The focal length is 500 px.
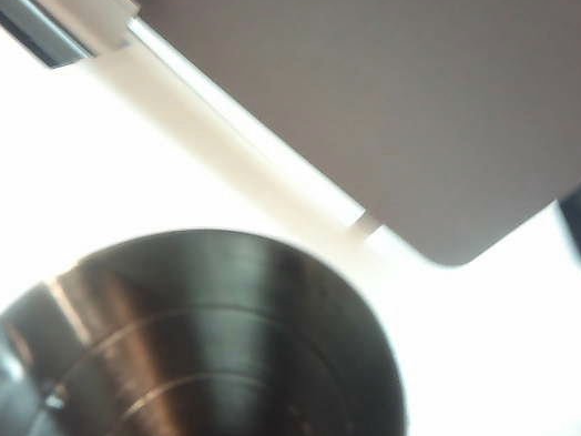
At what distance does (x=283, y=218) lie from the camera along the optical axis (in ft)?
1.66

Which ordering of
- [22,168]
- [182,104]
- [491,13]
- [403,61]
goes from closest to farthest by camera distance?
[22,168] < [491,13] < [403,61] < [182,104]

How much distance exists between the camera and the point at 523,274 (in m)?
0.70

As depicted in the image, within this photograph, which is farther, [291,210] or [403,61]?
[291,210]

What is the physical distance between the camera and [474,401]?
46.8 cm

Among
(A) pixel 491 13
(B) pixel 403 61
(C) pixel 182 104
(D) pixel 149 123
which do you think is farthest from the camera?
(C) pixel 182 104

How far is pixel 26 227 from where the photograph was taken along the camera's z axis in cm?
34.6

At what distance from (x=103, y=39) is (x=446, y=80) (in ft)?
1.11

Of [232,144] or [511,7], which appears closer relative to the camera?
[511,7]

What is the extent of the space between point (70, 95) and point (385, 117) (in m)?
0.29

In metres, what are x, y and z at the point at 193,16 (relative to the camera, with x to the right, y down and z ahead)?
(-0.097, -0.202, 0.511)

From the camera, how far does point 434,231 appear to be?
1.720ft

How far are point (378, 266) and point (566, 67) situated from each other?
0.25 metres

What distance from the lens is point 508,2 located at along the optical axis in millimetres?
399

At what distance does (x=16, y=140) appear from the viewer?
0.39m

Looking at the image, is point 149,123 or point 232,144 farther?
point 232,144

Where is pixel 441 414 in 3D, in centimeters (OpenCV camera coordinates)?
(13.0, 16.9, 43.4)

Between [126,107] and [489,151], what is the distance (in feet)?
1.12

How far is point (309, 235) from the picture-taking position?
20.05 inches

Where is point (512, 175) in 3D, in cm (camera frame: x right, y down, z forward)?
(20.1, -3.8, 46.3)

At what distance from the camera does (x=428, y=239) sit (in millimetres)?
531

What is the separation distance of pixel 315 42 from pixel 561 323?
0.48m

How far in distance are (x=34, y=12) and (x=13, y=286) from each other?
1.028ft
